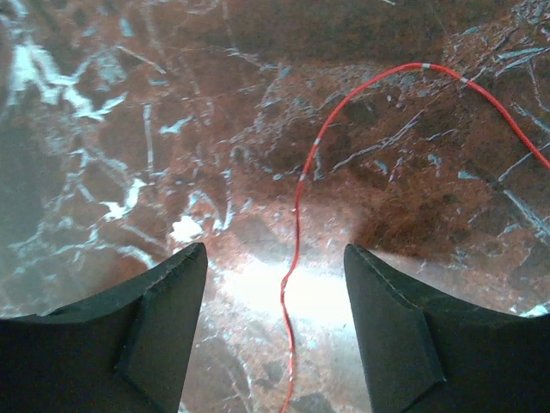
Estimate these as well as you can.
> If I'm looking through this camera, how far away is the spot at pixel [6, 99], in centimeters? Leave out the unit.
21.1
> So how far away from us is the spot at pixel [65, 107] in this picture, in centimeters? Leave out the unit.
19.6
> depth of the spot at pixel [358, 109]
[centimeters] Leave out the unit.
13.9
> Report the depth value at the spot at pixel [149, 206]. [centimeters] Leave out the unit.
19.5
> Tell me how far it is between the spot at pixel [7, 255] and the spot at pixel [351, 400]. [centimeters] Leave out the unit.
27.4
